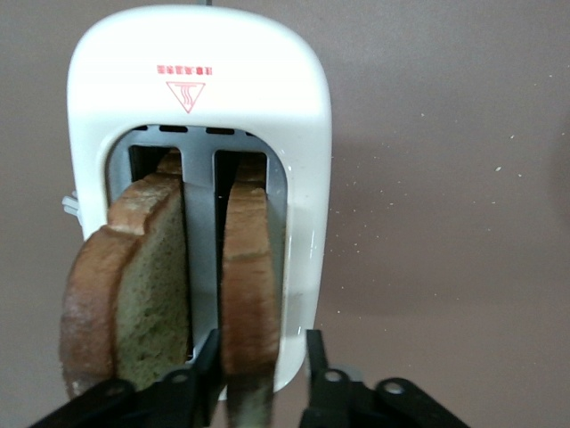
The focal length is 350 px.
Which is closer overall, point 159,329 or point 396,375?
point 159,329

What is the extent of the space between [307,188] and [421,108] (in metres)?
0.20

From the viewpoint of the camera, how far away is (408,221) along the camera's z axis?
0.34 m

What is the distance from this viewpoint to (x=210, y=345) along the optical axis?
14.4cm

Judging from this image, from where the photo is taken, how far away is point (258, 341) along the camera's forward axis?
120 millimetres

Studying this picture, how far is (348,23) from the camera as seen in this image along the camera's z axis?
28.3 centimetres

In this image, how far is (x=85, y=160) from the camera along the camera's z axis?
0.16 metres

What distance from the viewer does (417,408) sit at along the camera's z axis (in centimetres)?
9.8

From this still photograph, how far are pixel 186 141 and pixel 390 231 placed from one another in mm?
244

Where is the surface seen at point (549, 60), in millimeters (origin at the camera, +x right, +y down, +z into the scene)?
(221, -133, 290)

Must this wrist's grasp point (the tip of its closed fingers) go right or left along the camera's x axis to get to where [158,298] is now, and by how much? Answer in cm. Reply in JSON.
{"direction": "left", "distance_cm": 4.6}

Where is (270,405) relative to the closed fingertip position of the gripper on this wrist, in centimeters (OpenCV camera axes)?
(0.4, 1.0, -3.1)

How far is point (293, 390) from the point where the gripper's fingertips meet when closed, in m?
0.30

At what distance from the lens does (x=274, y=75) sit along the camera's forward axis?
0.15 m

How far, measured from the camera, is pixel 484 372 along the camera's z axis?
1.335 ft

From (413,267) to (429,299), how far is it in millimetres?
44

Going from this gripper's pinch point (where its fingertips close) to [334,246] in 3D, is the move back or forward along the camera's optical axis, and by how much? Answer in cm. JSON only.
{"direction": "forward", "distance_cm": 18.9}

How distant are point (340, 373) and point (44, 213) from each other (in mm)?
352

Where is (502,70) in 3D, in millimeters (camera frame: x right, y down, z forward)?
(184, -126, 293)

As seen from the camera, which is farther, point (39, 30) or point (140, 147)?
point (39, 30)

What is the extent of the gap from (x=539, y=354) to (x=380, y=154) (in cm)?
30.8

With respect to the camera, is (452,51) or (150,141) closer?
(150,141)

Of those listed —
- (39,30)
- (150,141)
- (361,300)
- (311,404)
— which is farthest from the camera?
(361,300)

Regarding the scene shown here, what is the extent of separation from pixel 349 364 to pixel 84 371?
348 mm

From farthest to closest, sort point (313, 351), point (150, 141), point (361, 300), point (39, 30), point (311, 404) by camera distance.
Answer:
point (361, 300), point (39, 30), point (150, 141), point (313, 351), point (311, 404)

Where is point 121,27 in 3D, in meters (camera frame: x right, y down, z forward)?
(-0.070, -0.080, 0.143)

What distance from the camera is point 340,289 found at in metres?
0.37
